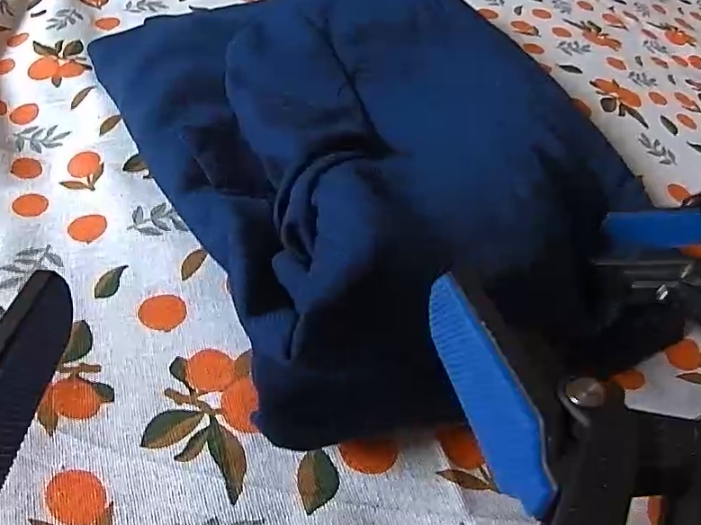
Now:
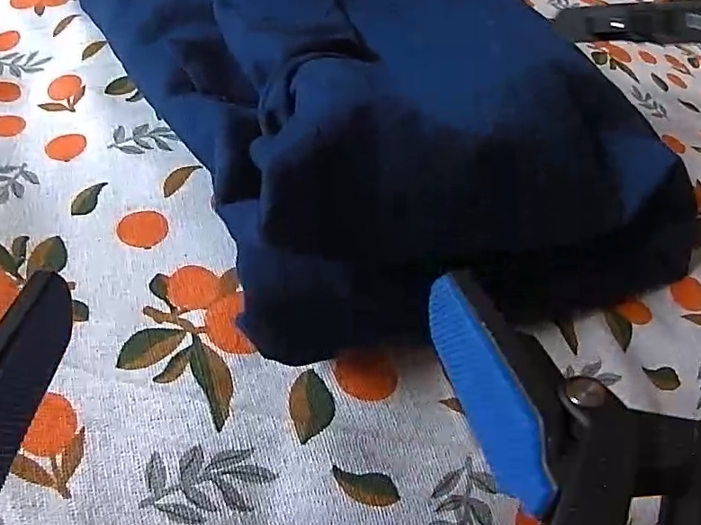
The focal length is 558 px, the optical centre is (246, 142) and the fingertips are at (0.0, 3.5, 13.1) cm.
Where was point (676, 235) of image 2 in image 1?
[671, 305]
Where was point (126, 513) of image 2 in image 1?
out of view
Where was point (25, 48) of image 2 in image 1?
[44, 122]
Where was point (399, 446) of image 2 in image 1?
[397, 514]
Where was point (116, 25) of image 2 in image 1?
[131, 101]
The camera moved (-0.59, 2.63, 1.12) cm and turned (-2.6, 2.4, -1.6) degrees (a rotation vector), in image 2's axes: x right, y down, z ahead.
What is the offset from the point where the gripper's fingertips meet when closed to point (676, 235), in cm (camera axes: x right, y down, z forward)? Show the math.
Same point in image 1: (671, 305)
Lens distortion: too large to triangulate
Estimated depth ≈ 19.2 cm
Right of the camera ≈ 19.3 cm
Down from the camera ≈ 4.2 cm
Offset = (right, down, depth) − fingertips = (19.3, 4.2, 19.2) − (0.0, 3.5, 13.1) = (19.3, 0.7, 6.1) cm
Is that point where the fingertips would close? no
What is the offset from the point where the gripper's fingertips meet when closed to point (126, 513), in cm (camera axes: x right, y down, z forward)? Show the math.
Same point in image 1: out of view, so can't triangulate
Estimated depth ≈ 12.6 cm
Right of the camera ≈ -3.3 cm
Down from the camera ≈ 10.2 cm
Offset = (right, down, depth) − fingertips = (-3.3, 10.2, 12.6) − (0.0, 3.5, 13.1) = (-3.3, 6.7, -0.5) cm
Is that point where the fingertips would close? no
